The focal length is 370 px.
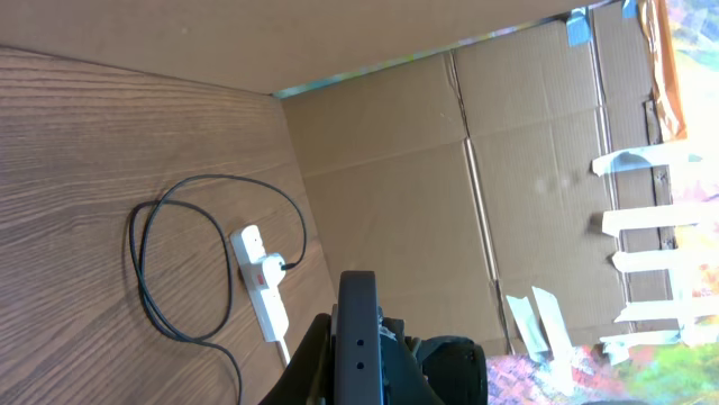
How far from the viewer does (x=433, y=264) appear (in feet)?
3.179

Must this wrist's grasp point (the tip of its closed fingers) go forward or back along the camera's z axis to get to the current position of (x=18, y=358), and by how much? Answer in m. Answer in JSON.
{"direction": "forward", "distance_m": 0.197}

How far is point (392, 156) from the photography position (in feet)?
3.070

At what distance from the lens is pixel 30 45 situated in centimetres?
34.7

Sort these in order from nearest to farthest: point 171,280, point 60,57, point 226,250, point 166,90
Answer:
1. point 60,57
2. point 171,280
3. point 166,90
4. point 226,250

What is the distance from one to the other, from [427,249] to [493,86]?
1.426ft

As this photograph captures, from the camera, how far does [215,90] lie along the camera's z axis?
661 millimetres

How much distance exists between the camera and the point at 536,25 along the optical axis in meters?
0.824

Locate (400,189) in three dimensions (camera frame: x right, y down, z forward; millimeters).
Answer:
(103, -35, 948)

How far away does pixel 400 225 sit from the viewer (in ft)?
3.169

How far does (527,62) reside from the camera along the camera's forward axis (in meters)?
0.843

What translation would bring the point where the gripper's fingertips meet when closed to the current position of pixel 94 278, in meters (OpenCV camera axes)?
(-0.269, 0.043, 0.272)

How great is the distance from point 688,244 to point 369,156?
2.577 ft

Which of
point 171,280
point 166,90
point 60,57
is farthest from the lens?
point 166,90

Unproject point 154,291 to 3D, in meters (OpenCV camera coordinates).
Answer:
(-0.247, 0.106, 0.434)

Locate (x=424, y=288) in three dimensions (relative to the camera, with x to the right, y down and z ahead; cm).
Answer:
(17.1, 23.0, 98.6)

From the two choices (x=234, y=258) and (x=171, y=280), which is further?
(x=234, y=258)

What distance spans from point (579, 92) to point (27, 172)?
980 millimetres

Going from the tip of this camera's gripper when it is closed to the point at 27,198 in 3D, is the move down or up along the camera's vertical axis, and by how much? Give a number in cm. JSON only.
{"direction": "up", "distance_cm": 3.8}

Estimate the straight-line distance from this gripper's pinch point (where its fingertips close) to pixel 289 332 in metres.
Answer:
0.691

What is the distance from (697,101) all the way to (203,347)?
3.557 feet

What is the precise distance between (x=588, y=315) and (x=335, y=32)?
902mm

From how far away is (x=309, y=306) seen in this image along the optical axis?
850 mm

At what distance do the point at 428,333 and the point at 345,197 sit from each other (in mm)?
440

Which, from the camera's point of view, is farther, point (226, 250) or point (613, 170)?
point (613, 170)

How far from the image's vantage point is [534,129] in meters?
0.868

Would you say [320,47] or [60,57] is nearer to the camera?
[60,57]
